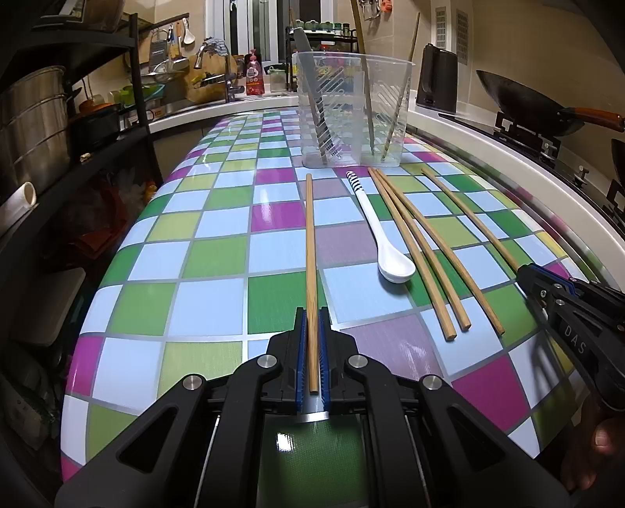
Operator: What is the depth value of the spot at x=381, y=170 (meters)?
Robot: approximately 0.29 metres
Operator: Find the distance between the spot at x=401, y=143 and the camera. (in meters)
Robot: approximately 0.29 metres
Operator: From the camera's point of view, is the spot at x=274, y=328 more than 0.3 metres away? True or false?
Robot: false
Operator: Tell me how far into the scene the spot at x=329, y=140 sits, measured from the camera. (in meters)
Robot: approximately 0.28 metres
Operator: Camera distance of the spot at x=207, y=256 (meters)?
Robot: approximately 0.17 metres
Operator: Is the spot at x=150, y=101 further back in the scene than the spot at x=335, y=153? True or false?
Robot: true
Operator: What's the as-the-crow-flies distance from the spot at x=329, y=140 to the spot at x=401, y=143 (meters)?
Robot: approximately 0.10 metres
